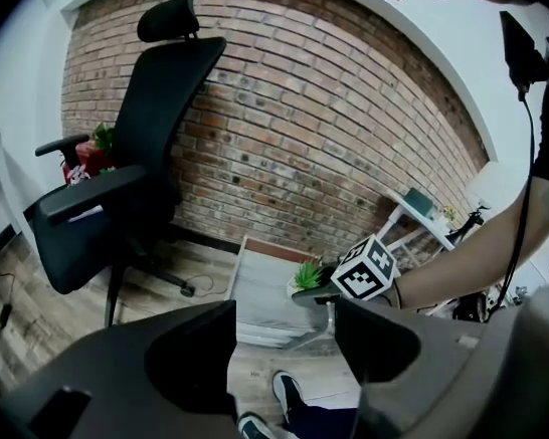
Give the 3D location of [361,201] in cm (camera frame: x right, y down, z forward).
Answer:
(48.8, -10.6, 77.3)

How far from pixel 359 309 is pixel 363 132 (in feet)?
2.525

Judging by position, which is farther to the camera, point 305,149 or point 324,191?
point 324,191

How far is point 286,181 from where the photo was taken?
729mm

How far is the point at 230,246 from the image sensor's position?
3.190ft

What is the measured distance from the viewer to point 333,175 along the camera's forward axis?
701 millimetres

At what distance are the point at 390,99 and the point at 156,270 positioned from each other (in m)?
1.344

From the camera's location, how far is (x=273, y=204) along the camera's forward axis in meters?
0.804

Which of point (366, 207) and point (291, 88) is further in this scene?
point (366, 207)

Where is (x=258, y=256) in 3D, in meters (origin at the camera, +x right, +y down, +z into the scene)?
(-0.064, 0.150, 0.602)

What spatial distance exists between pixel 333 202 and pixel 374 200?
0.255m

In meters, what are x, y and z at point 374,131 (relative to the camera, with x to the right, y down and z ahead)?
(0.454, -0.419, 0.564)

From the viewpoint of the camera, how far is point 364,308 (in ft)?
0.203

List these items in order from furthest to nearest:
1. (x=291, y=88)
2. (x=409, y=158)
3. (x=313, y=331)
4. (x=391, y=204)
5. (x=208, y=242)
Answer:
(x=208, y=242), (x=391, y=204), (x=409, y=158), (x=291, y=88), (x=313, y=331)

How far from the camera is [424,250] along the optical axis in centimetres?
101.4

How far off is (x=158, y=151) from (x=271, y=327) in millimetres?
648

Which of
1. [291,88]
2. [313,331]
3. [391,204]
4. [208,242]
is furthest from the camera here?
[208,242]

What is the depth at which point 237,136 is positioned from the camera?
2.023 ft

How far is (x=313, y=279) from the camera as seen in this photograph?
12.45 inches

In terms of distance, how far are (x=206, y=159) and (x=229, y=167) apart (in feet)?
0.388

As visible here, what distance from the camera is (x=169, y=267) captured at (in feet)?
2.480

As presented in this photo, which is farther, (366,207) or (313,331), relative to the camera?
(366,207)

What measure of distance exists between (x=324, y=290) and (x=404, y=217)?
98.2cm
